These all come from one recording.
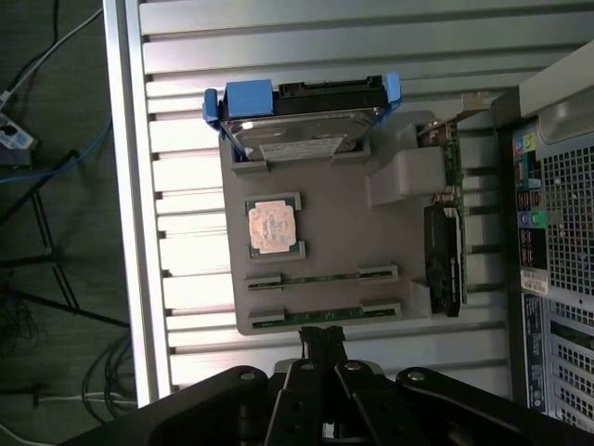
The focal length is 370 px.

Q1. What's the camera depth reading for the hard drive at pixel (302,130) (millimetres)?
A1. 237

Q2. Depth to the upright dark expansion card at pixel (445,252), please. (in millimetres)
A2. 297

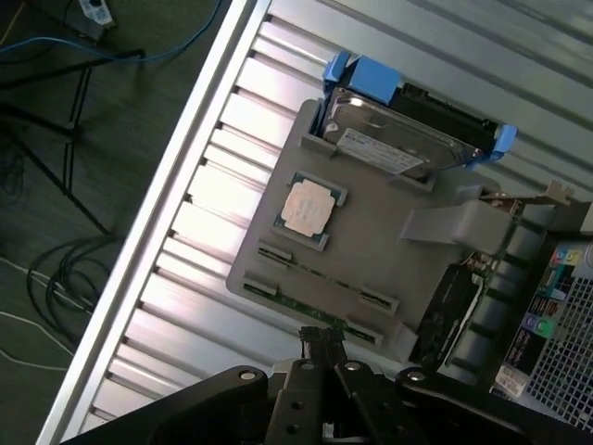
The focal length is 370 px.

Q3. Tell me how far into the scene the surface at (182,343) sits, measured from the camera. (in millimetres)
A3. 373

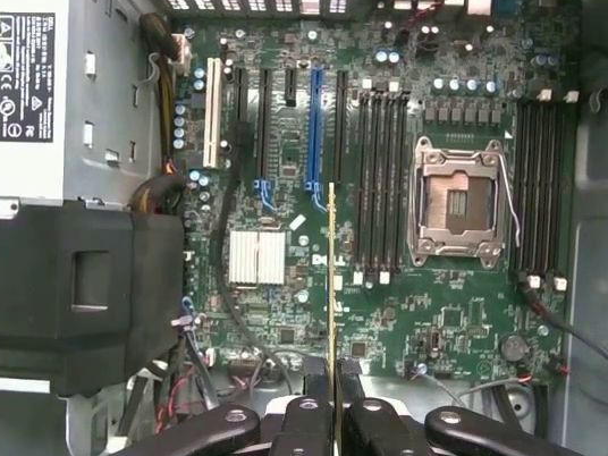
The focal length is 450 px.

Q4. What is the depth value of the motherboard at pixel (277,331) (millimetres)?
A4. 366

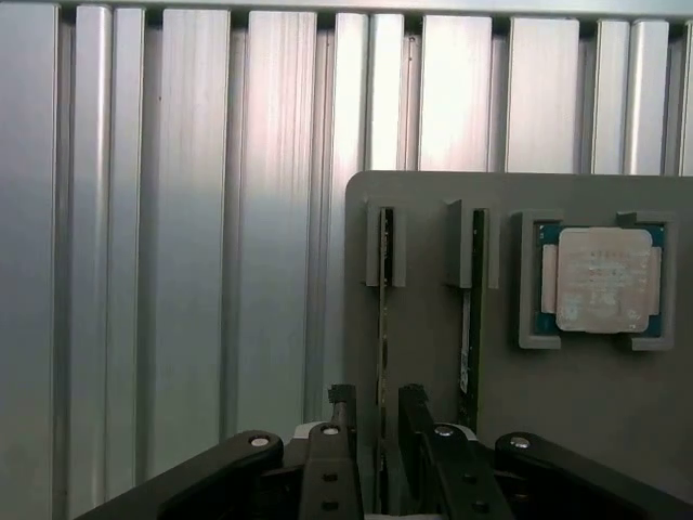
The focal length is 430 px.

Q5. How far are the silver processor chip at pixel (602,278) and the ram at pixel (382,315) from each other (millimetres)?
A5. 92

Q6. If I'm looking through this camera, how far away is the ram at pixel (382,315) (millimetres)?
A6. 168

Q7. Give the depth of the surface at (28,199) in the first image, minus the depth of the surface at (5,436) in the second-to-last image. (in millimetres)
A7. 808

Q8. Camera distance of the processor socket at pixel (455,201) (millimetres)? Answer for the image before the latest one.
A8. 358

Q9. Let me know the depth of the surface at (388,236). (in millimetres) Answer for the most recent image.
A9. 168

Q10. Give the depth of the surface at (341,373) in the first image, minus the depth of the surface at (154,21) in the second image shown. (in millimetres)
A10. -1095

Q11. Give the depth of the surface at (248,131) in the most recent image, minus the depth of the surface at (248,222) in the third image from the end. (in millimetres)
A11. -174

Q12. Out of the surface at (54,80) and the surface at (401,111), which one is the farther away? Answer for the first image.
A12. surface at (54,80)

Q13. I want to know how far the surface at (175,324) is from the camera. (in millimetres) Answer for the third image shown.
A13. 275

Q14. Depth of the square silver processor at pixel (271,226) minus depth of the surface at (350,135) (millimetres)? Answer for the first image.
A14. 88

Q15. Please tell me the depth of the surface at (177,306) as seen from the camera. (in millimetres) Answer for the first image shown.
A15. 374

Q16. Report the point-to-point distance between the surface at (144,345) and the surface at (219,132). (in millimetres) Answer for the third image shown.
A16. 176

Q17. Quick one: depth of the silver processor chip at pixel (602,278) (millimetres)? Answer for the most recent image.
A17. 173

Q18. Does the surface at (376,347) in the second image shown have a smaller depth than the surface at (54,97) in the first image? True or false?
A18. true

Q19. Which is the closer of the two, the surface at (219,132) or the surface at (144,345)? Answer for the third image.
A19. surface at (144,345)

